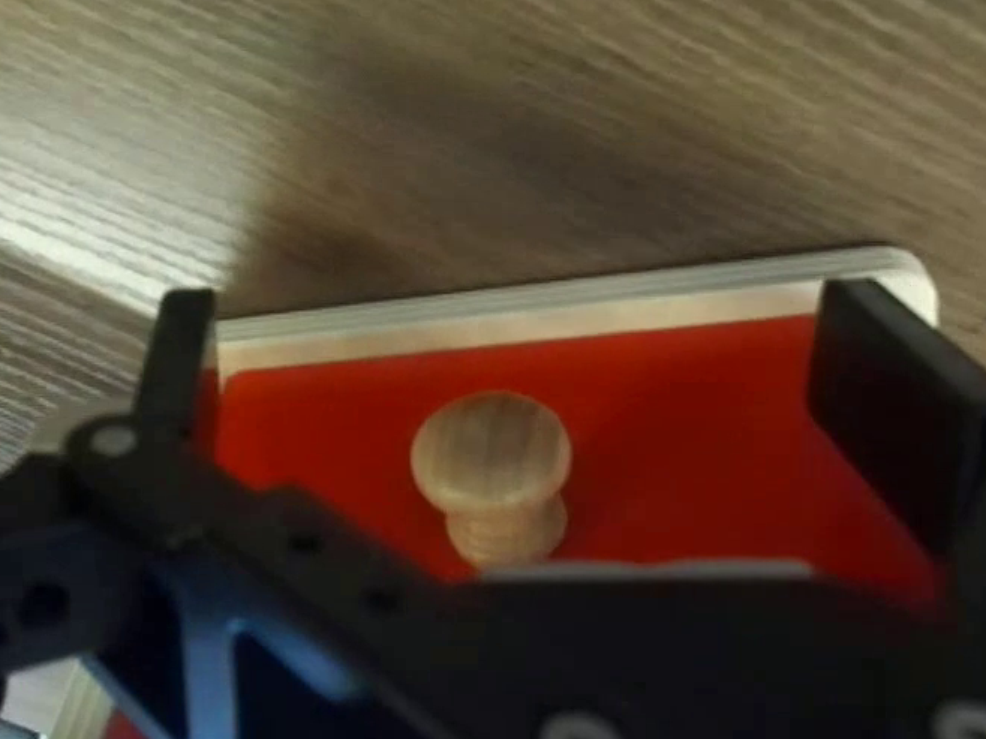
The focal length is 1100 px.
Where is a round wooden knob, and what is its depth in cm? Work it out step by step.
Position in the image: (492, 450)
Edge pixels: (420, 492), (570, 467)
Size in the image = √((570 − 420)² + (492 − 467)²) = 152 px
Actual size ≈ 2.1 cm
Distance from the camera = focal length × actual size / size in the image = 1100 × 2.1 / 152 = 15.2 cm
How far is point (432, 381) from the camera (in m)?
0.200
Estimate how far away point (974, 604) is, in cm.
8.4
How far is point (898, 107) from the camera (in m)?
0.187
